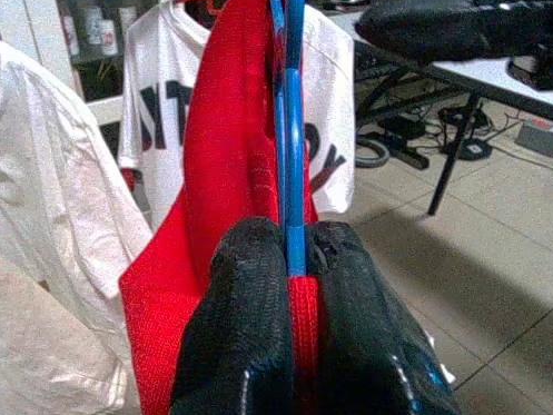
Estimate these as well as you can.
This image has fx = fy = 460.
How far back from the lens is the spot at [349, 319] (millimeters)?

65 millimeters.

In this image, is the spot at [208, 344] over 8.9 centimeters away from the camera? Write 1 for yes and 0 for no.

0

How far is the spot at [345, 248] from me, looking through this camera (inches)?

3.3 inches.

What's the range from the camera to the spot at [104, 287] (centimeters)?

51.6 centimeters.

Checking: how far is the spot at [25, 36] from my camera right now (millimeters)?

881 millimeters.

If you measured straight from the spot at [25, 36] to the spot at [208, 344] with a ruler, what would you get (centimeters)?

102.7 centimeters.

